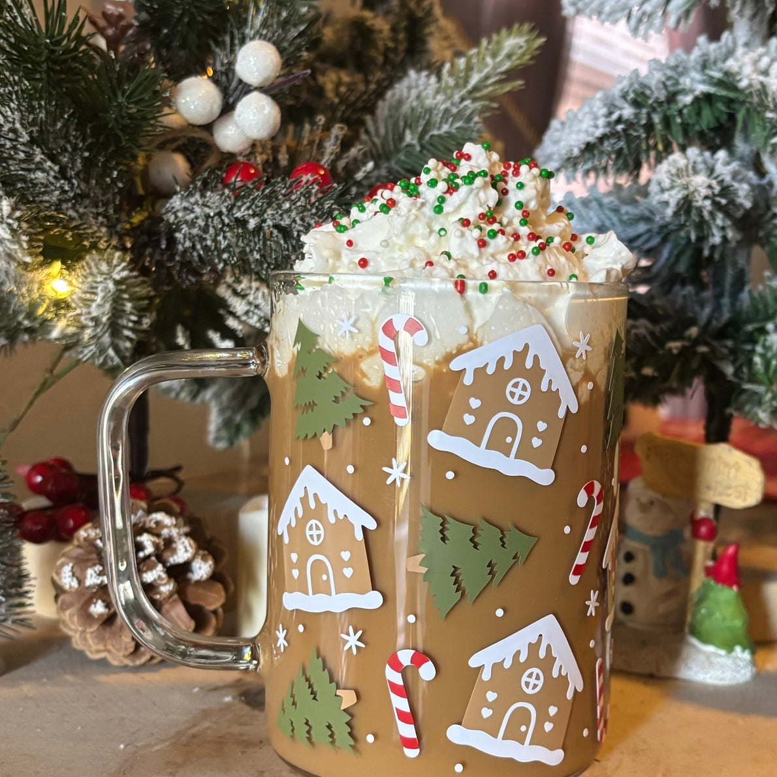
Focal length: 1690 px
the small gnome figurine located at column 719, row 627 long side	4 cm
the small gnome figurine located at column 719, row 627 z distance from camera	50 cm
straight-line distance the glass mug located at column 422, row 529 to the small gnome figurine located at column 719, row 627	13 cm
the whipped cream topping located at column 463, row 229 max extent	7 cm
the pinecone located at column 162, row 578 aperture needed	5 cm
